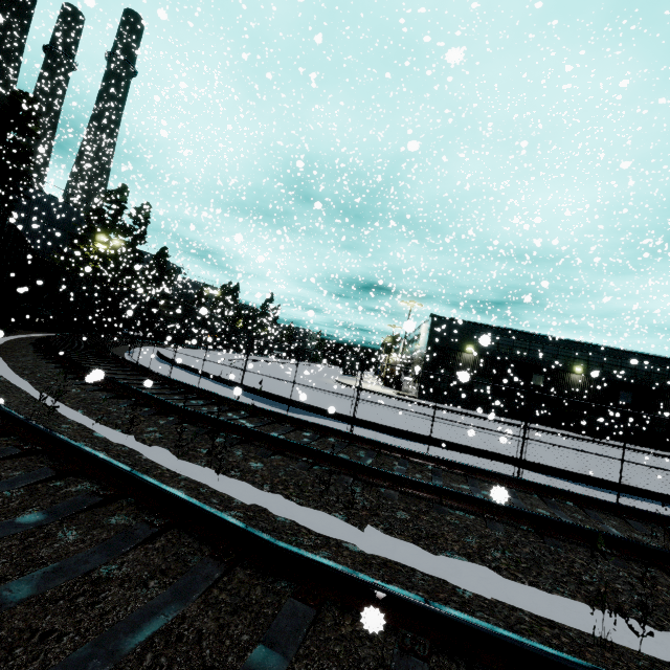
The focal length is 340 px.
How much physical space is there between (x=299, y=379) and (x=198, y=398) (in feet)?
65.3

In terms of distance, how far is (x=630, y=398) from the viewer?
95.3ft

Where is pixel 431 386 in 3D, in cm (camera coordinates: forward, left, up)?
(3069, -887, -475)

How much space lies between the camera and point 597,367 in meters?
29.7

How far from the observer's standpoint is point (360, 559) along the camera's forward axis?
3.21 m

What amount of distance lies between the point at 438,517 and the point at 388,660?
262 cm

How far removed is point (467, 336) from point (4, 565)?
1263 inches

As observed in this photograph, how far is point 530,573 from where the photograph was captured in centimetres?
363

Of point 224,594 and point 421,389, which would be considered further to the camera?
point 421,389

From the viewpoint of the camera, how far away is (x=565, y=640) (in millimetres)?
2662

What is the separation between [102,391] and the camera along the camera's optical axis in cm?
778

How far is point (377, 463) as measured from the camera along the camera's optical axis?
652 centimetres

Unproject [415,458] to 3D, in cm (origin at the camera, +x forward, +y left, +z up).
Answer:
(703, -168, -258)

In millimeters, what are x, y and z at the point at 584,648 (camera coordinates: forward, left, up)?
(2604, -1940, -2437)

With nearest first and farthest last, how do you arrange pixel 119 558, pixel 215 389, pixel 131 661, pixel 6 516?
pixel 131 661, pixel 119 558, pixel 6 516, pixel 215 389

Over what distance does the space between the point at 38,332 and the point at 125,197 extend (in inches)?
898

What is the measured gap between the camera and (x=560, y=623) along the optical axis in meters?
2.94

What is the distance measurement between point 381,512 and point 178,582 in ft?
7.82

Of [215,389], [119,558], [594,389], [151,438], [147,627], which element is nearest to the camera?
[147,627]

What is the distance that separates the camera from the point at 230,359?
114ft

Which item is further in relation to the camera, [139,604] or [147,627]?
[139,604]

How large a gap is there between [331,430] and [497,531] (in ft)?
13.3

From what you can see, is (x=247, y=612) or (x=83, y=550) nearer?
(x=247, y=612)
